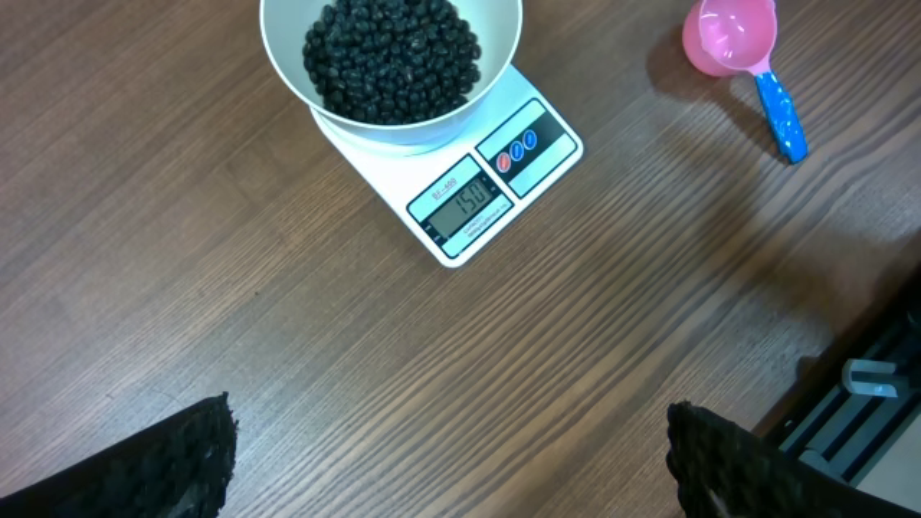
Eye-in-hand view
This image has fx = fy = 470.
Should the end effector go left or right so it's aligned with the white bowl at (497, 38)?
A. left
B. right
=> B. right
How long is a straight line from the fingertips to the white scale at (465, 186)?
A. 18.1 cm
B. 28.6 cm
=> B. 28.6 cm
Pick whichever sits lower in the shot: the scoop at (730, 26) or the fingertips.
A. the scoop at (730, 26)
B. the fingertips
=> B. the fingertips
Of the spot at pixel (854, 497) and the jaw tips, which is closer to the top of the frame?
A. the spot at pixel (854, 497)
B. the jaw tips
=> B. the jaw tips
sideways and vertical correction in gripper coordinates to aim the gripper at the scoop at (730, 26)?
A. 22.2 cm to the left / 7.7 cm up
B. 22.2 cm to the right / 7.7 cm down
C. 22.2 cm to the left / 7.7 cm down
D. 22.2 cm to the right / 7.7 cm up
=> D. 22.2 cm to the right / 7.7 cm up
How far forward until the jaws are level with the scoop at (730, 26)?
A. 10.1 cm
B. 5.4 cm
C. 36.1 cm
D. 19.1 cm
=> C. 36.1 cm
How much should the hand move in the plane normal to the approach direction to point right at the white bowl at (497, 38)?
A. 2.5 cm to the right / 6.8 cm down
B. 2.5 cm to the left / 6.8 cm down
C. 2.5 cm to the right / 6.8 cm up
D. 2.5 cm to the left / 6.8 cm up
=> C. 2.5 cm to the right / 6.8 cm up
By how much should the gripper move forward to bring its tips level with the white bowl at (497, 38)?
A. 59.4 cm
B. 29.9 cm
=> B. 29.9 cm
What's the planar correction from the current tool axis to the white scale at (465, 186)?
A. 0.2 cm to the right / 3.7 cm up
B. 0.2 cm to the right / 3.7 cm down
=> B. 0.2 cm to the right / 3.7 cm down
